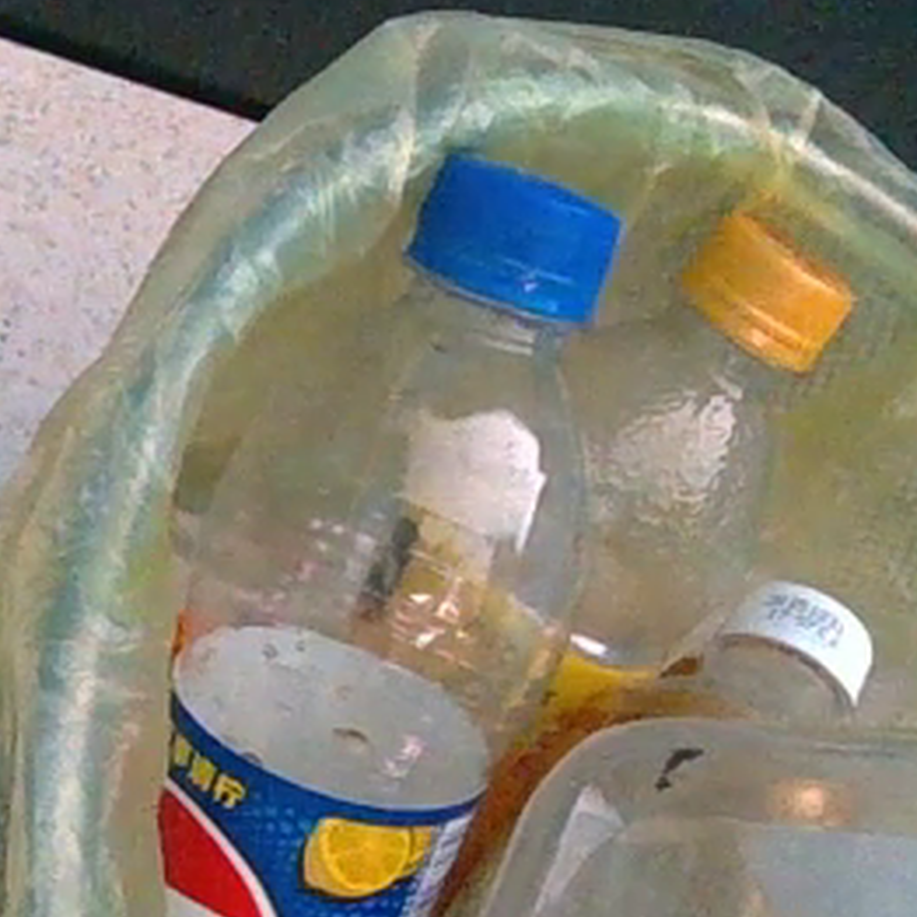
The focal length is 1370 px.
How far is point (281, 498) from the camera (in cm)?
21.9
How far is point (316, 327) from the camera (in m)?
0.203
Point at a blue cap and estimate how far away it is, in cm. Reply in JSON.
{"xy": [512, 239], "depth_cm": 20.3}
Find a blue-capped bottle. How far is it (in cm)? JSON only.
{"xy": [383, 554], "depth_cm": 21.7}
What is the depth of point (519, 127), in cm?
21.4
